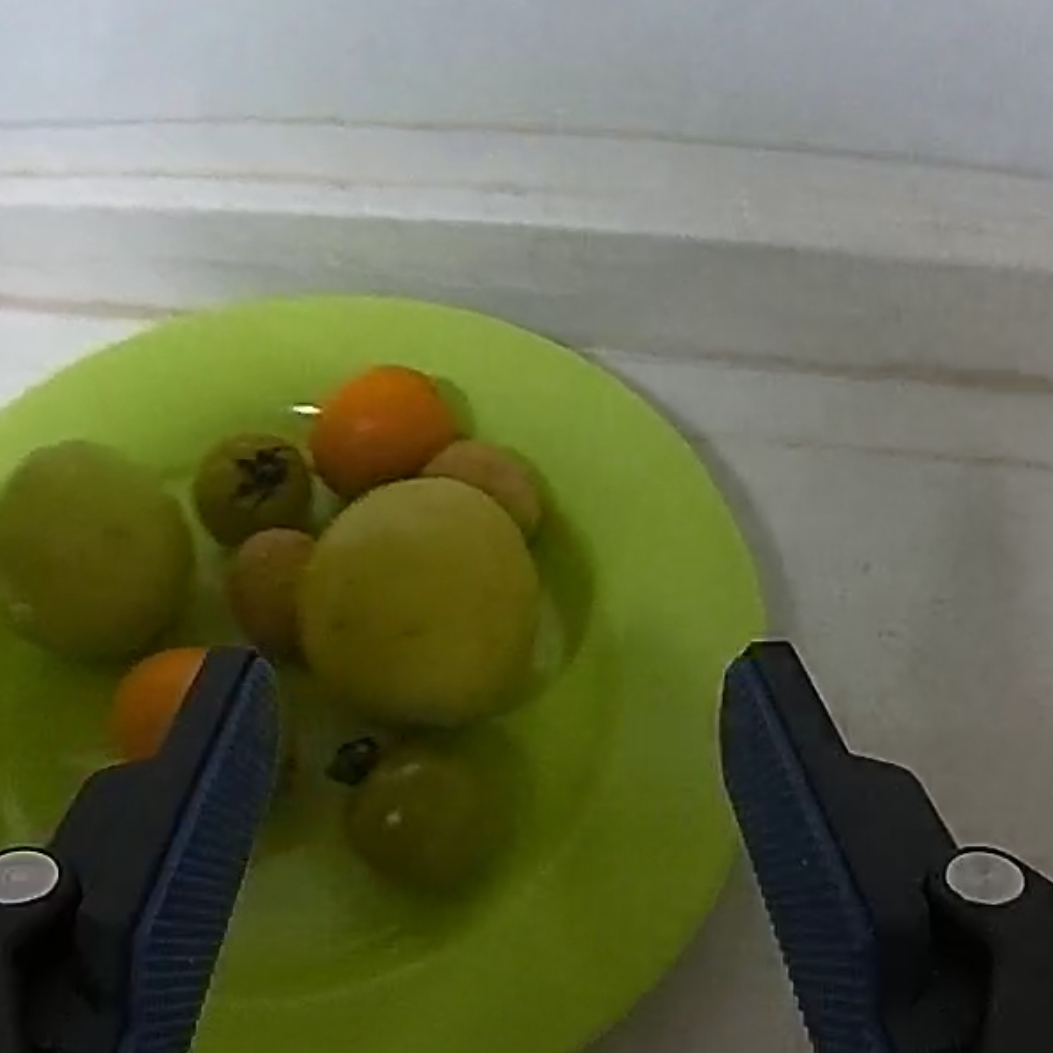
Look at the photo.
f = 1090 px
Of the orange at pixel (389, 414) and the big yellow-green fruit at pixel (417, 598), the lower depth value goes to the big yellow-green fruit.
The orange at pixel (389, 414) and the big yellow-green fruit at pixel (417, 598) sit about 64 mm from each other.
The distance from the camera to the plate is 178 mm.
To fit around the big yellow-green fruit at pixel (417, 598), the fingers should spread 47 mm.
